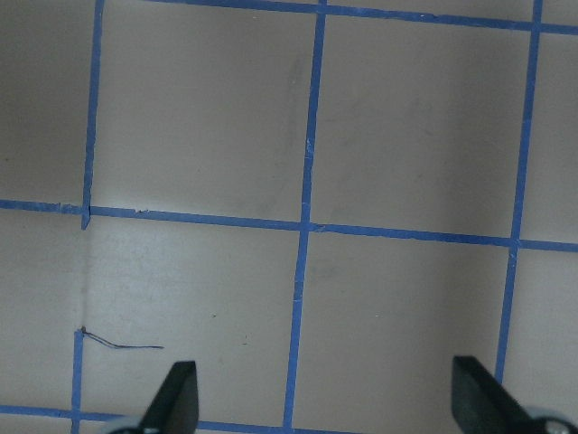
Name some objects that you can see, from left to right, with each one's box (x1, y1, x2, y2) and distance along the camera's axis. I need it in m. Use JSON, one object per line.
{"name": "blue tape", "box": [0, 200, 82, 215], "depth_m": 0.472}
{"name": "blue tape", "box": [0, 405, 71, 419], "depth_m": 0.487}
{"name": "blue tape", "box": [70, 330, 84, 434], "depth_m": 0.486}
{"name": "blue tape", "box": [79, 411, 124, 422], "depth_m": 0.487}
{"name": "blue tape", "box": [519, 240, 578, 252], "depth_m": 0.475}

